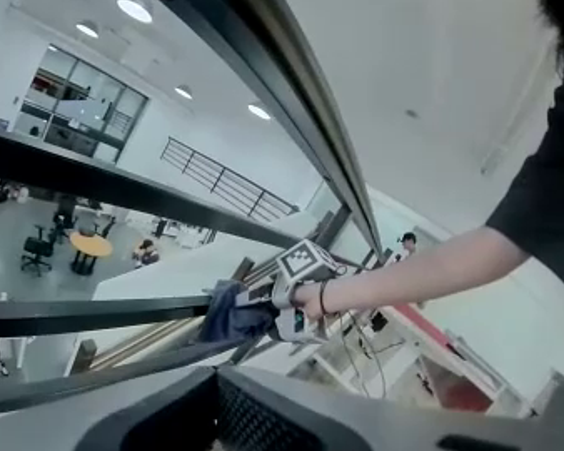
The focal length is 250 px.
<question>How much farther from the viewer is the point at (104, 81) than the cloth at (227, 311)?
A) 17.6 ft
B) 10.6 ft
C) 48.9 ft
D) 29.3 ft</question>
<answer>A</answer>
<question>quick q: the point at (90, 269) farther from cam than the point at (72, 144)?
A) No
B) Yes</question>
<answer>A</answer>
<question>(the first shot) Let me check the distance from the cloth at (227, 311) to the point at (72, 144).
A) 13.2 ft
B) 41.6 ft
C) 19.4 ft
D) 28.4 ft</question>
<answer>D</answer>
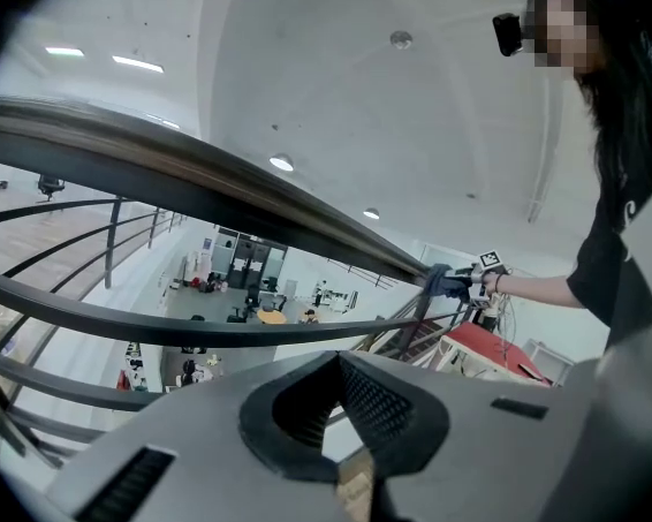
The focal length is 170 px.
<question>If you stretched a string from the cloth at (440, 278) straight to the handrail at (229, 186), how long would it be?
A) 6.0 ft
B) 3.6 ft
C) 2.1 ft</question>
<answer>C</answer>
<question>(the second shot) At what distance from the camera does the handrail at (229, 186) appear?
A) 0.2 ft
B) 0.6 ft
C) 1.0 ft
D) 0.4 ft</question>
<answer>B</answer>
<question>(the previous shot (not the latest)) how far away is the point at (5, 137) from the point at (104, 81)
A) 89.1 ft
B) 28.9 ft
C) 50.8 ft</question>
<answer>B</answer>
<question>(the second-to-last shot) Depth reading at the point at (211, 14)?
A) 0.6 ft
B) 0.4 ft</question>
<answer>A</answer>
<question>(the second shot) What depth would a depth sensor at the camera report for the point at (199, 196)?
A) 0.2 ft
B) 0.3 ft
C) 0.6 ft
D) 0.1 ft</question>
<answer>C</answer>
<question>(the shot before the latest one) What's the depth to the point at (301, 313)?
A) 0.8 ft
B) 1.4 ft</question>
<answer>B</answer>
